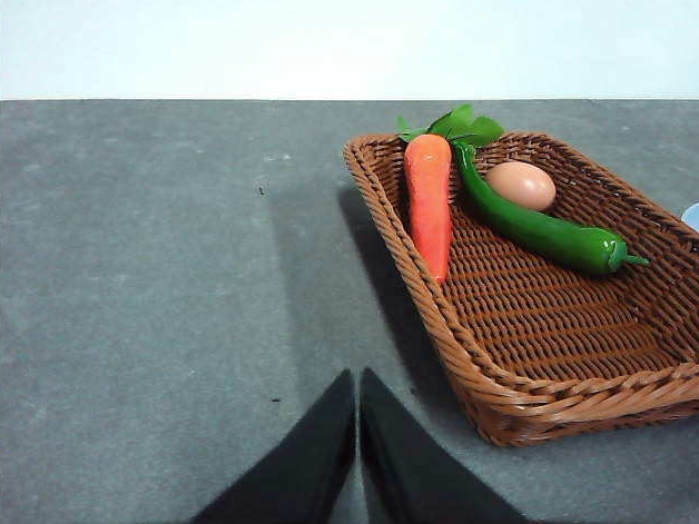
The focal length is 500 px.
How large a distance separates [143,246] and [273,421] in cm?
19.8

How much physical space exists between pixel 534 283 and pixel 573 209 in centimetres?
9.1

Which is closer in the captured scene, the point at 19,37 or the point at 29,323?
the point at 29,323

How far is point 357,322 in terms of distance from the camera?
1.068 ft

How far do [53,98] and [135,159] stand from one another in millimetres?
245

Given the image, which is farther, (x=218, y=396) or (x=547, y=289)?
(x=547, y=289)

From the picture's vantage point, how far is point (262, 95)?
0.715 meters

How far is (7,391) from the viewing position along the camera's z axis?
26.7 centimetres

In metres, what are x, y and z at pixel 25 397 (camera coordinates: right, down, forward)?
(-0.167, 0.070, 0.264)

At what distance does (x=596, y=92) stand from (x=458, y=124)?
524 millimetres

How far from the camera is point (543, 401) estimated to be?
194 millimetres

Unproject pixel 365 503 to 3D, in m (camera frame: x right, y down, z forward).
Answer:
(0.007, 0.107, 0.225)

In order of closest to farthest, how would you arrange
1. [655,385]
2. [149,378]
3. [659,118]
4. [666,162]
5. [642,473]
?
[655,385], [642,473], [149,378], [666,162], [659,118]

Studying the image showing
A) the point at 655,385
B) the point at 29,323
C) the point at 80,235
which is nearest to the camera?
the point at 655,385

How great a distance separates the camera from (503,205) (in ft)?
1.296

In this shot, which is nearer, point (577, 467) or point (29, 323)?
point (577, 467)

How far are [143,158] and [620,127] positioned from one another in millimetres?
615

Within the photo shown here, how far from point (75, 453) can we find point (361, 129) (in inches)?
19.37

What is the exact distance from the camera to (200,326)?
31.6cm

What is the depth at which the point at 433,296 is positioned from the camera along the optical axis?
0.807 ft

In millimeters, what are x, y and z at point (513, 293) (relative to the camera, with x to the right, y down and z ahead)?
(111, 21, 341)

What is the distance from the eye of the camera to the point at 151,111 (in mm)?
646

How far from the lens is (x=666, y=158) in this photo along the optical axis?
0.604 m
